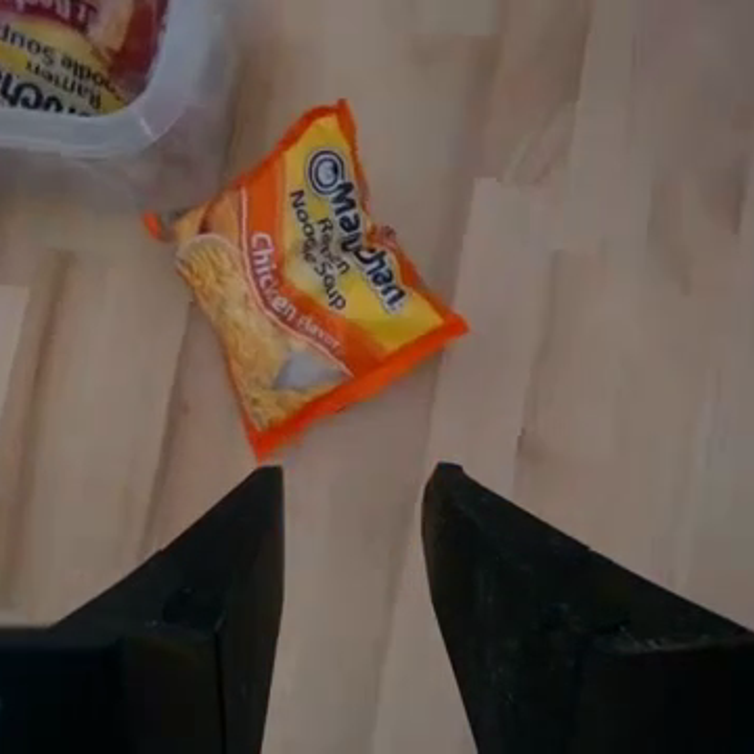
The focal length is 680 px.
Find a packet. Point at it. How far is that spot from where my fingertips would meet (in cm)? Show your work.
Where the fingertips would meet: pixel (362, 501), depth ≈ 11.0 cm
Packet: pixel (315, 275), depth ≈ 32.8 cm
Ahead = object depth - fingertip depth = 32.8 - 11.0 = 21.8 cm
Right of the fingertips ≈ -0.3 cm
Down from the fingertips ≈ -7.1 cm
Total distance = √(ahead² + right² + down²) = √(21.8² + (-0.3)² + (-7.1)²) = 22.9 cm
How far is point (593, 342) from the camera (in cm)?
36.3
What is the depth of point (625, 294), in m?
0.364
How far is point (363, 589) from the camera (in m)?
0.359
